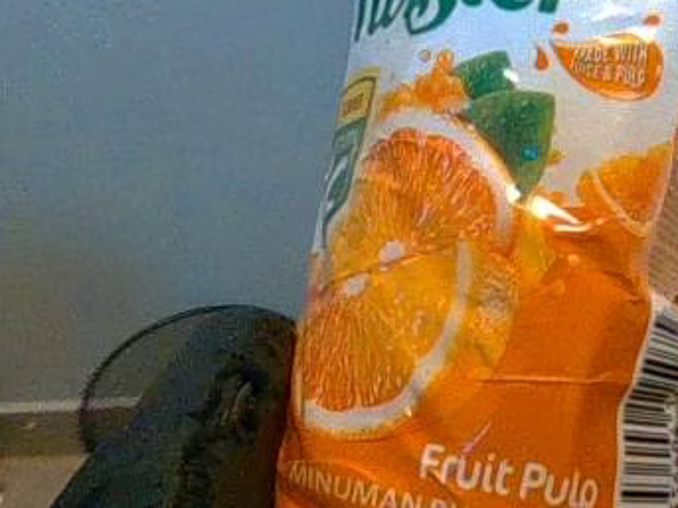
[INFO] distance from camera to the orange-labelled plastic juice bottle near [512, 212] (inches): 3
[INFO] pixel [479, 184] distance to camera (inches): 3
[INFO] pixel [441, 360] z-depth (inches): 3
[INFO] straight-line distance pixel [230, 344] to pixel [592, 117] (inches): 2
[INFO] pixel [566, 263] distance to camera (inches): 3
